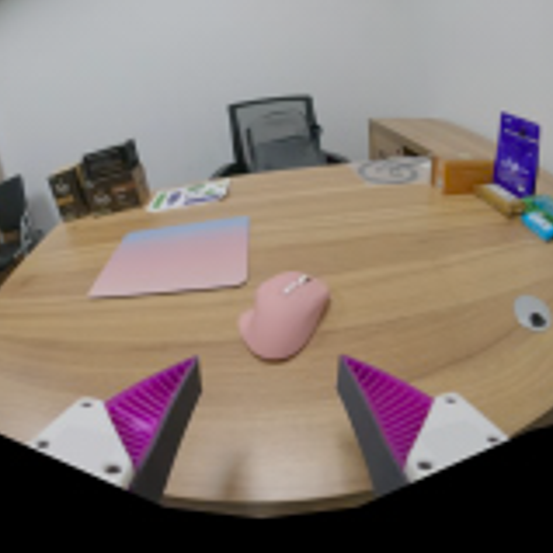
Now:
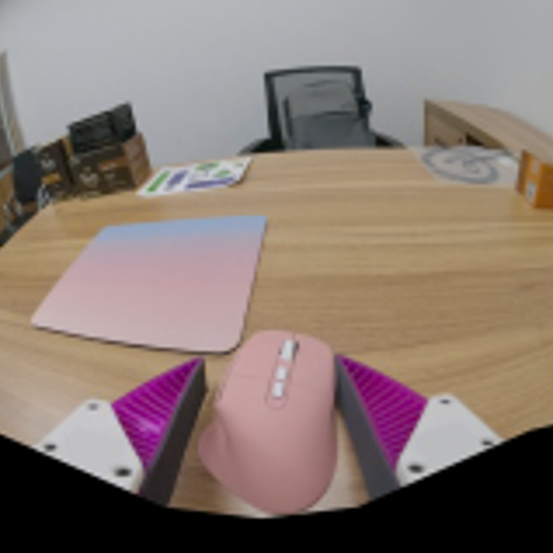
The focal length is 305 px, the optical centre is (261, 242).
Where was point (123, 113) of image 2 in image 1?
[129, 146]
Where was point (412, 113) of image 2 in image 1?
[358, 131]
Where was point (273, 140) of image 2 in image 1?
[238, 165]
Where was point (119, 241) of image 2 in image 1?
[145, 240]
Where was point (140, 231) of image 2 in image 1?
[159, 233]
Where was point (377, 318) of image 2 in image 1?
[323, 261]
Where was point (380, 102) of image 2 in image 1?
[331, 124]
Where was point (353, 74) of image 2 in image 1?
[305, 102]
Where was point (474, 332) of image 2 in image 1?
[384, 263]
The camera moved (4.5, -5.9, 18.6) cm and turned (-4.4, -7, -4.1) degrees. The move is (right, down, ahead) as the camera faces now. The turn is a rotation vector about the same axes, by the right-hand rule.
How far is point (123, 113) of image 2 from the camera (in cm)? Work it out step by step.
Same point in image 1: (129, 146)
Lens distortion: too large to triangulate
Depth ≈ 51.7 cm
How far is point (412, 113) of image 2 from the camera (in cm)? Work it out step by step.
Same point in image 1: (358, 131)
Lens distortion: too large to triangulate
Depth ≈ 147.7 cm
